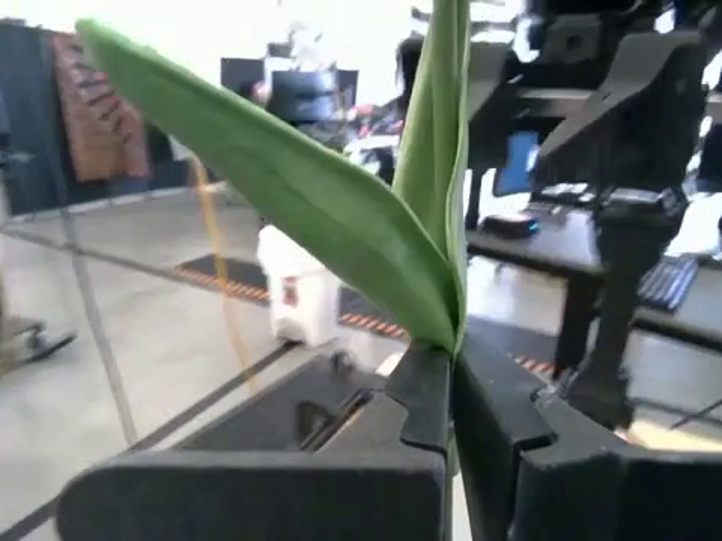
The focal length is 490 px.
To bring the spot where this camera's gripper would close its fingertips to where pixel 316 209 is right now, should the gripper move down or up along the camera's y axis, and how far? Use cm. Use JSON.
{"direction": "up", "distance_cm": 3.2}

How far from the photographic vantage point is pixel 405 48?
248 mm

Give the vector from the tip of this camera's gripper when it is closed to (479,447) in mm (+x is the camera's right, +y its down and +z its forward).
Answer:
(0, 8, -31)

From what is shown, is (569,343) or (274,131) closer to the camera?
(274,131)

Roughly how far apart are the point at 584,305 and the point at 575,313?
31mm

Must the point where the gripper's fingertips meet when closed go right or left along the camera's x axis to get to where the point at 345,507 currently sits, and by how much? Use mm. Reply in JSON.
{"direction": "left", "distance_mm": 20}

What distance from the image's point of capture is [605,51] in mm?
209

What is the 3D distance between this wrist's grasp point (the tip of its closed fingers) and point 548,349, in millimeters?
2867

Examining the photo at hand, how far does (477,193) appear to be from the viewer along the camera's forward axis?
135.5 centimetres

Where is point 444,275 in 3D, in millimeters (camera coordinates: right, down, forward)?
(18, 1, 100)

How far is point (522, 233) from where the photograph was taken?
1.317 meters

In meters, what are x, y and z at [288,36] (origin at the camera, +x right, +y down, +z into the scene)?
(-0.750, -2.447, 5.176)

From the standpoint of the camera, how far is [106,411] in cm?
218.8

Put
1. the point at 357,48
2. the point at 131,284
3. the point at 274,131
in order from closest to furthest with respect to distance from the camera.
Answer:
the point at 274,131 < the point at 131,284 < the point at 357,48

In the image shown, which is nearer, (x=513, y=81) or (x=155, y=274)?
(x=513, y=81)

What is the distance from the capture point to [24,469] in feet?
6.109

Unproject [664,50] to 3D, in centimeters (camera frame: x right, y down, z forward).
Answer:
(11.2, -8.1, 17.0)

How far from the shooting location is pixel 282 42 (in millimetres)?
5209

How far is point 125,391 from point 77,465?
0.476 m

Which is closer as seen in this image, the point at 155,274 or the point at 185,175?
the point at 155,274

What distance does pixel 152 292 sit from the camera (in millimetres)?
3384

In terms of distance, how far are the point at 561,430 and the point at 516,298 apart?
352.2 cm

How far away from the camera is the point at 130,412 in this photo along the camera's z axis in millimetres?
2172

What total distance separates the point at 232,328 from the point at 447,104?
2.935 meters

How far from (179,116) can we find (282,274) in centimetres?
257.2

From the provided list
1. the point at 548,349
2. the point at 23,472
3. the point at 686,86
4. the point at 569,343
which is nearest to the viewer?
the point at 686,86

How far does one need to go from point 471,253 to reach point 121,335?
2257mm
